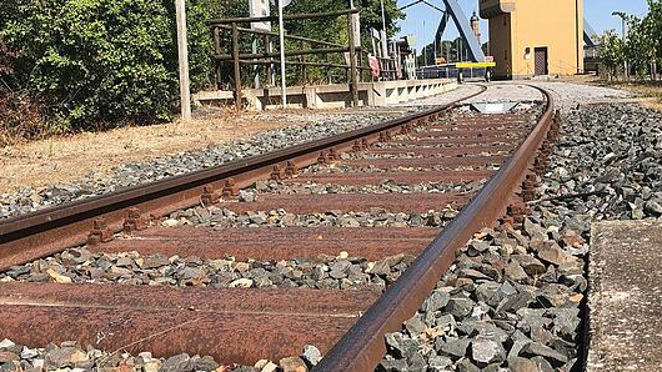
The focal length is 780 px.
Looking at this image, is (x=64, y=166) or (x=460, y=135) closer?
(x=64, y=166)

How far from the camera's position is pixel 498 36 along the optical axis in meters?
71.3

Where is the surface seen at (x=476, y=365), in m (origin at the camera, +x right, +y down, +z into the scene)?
(0.43, 0.53, 2.29)

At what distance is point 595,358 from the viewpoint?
205cm

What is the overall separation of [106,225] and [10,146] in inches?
272

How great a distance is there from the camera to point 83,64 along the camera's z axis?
1238 cm

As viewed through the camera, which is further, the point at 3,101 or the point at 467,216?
the point at 3,101

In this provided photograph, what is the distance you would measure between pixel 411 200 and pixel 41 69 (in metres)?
9.39

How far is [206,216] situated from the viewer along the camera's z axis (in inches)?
189

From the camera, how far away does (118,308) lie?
9.40 ft

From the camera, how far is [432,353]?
2.36 meters

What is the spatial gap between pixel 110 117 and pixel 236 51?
13.8 feet

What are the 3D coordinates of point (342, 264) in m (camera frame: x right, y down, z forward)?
(0.05, 0.35, 3.45)

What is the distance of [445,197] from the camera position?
4.93 meters

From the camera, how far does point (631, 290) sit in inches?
103

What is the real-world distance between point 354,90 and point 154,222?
14339 mm

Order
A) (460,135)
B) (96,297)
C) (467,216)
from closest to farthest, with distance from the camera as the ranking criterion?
(96,297) → (467,216) → (460,135)

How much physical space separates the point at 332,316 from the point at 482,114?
12.1 m

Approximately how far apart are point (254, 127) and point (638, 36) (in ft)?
115

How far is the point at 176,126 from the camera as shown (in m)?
13.0

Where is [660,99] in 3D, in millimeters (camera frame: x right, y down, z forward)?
(7523, -1983, 17360)

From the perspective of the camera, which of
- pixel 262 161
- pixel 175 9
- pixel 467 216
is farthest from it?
pixel 175 9

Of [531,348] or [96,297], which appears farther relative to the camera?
[96,297]
